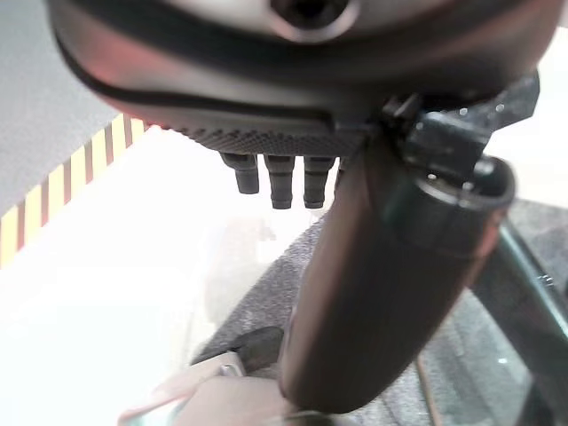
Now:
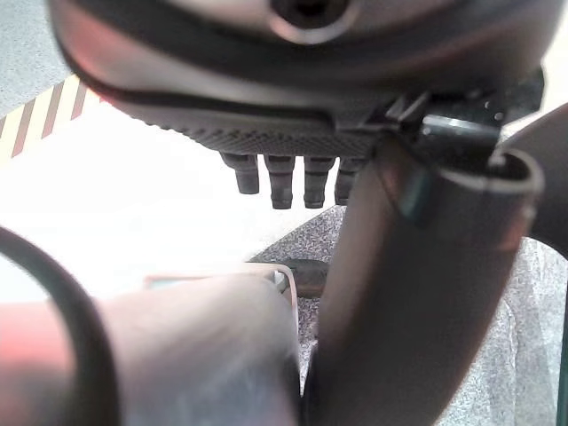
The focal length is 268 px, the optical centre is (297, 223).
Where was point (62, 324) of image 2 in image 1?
out of view
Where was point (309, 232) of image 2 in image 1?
[249, 305]
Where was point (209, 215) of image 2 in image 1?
[148, 325]
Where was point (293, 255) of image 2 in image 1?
[240, 332]
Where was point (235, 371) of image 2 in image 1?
out of view
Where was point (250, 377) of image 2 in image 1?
out of view
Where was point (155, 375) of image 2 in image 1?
out of view
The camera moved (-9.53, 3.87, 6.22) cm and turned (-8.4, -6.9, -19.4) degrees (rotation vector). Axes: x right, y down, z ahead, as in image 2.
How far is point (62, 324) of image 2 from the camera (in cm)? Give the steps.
Match in image 1: out of view, so can't triangulate
Depth by eye ≈ 10.4 cm
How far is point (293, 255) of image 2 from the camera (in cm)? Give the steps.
Match in image 1: (240, 332)
Lens distortion: small
Corrected for the turn = (240, 332) rotated by (8.4, 6.9, 19.4) degrees = (250, 269)
Disparity in x = 250 − 293 = -43 px
Pixels from centre = 250 − 297 = -47 px
Depth = (focal length × move right − pixels from centre × move ahead) / disparity = (268 × (-9.53) − (-47) × 6.22) / (-43) = (-2554.04 − (-292.34)) / (-43) = -2261.7 / (-43) = 52.6 cm
